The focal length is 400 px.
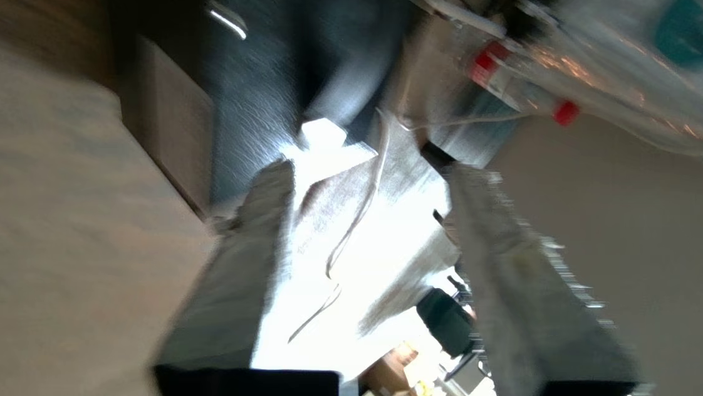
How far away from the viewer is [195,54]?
0.623ft

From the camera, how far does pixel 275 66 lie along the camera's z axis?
0.215 metres

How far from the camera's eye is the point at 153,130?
0.865 feet

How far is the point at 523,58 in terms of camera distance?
479 millimetres

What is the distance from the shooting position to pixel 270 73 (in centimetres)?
21.6

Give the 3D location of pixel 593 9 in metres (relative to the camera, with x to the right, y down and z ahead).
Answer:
(0.245, -0.192, 0.418)

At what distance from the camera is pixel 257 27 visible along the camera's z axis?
0.630 ft

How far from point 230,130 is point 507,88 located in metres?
0.415

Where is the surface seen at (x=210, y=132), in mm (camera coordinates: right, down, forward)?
(-74, -34, 211)

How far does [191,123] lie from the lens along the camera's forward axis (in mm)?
220

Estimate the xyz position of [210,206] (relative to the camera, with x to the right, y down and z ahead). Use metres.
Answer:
(-0.085, 0.005, 0.243)

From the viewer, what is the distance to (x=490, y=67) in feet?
1.686

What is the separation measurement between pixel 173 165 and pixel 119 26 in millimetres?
97

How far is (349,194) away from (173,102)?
46.1 cm

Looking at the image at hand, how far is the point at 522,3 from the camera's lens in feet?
1.446

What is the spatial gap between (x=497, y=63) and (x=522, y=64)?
32mm
